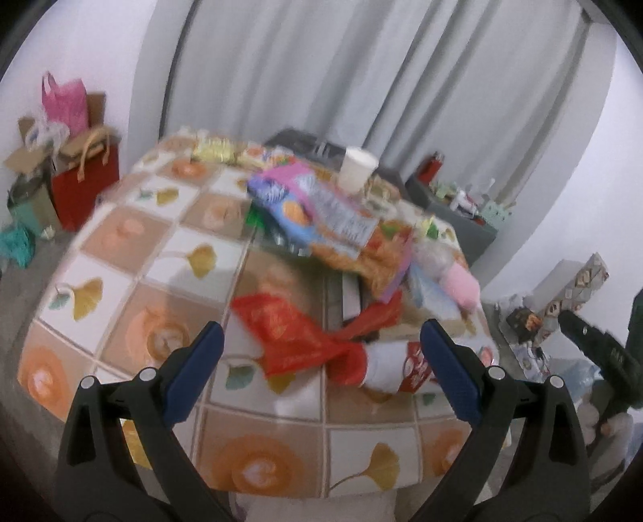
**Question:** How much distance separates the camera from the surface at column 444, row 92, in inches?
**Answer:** 35.2 inches

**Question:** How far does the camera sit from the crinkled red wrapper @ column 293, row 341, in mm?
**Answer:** 199 millimetres

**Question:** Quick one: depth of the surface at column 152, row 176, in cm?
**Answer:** 31.6 centimetres

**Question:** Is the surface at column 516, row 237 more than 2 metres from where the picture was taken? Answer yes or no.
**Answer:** no

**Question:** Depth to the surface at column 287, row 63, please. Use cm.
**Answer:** 83.6 centimetres

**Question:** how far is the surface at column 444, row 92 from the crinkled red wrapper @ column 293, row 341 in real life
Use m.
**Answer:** 1.266 metres

